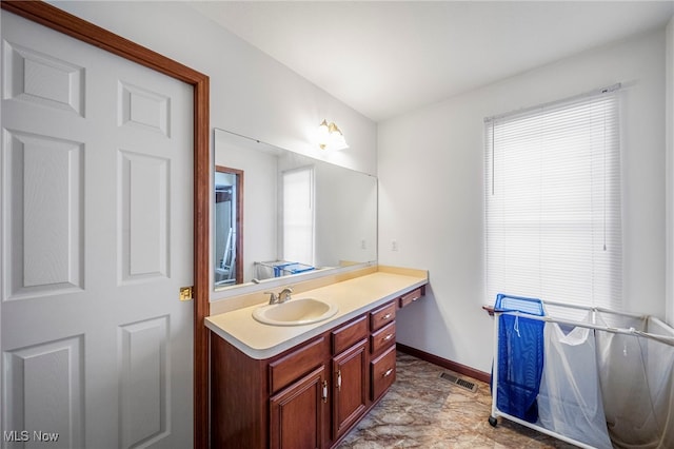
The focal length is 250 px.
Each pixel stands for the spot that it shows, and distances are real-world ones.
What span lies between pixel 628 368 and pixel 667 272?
2.00 ft

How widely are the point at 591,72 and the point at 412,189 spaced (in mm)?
1451

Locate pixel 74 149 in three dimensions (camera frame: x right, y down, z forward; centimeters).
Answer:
(-112, -32, 108)

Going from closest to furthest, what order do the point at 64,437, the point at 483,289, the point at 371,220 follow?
the point at 64,437 < the point at 483,289 < the point at 371,220

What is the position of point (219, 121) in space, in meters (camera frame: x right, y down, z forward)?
(-0.70, -0.62, 1.52)

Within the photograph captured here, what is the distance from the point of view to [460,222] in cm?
226

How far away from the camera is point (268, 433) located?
3.67 ft

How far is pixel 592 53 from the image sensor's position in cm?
171

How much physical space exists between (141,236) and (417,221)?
218cm

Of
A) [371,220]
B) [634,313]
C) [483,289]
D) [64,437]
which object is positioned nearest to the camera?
[64,437]

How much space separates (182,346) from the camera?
1362 millimetres

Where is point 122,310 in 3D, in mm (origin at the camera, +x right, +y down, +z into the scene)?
(-1005, 402, 1186)

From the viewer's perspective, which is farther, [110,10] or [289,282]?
[289,282]

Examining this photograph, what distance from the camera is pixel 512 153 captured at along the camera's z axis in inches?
79.4

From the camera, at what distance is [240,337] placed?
3.84 ft

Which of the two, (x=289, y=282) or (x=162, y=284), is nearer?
(x=162, y=284)

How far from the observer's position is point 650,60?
1547 mm

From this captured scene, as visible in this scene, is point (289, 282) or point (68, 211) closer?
point (68, 211)

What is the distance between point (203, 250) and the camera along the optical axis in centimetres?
141

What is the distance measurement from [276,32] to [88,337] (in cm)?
187

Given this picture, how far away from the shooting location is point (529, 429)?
1648mm

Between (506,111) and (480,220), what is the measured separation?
90cm

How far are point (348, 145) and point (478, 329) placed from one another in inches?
78.6
